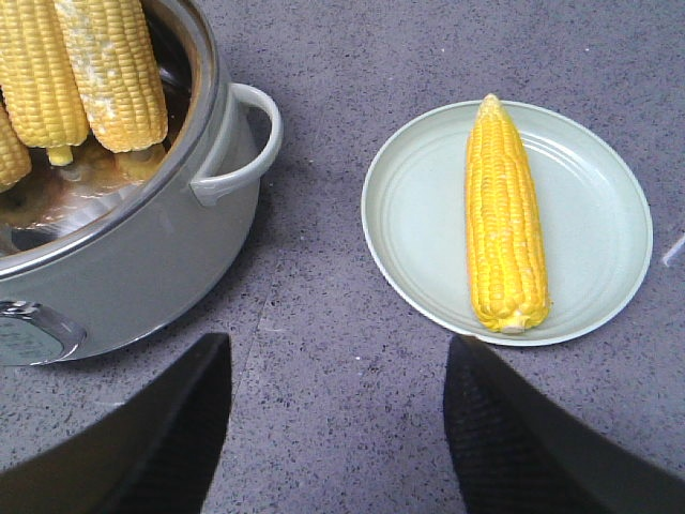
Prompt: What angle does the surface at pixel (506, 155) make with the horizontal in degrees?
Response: 5°

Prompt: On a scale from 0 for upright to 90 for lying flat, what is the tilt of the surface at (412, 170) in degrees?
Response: 73°

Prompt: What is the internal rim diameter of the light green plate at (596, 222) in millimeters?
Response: 188 mm

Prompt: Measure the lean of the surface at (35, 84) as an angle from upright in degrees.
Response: 42°

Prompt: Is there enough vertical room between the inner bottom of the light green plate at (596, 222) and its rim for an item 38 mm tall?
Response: no

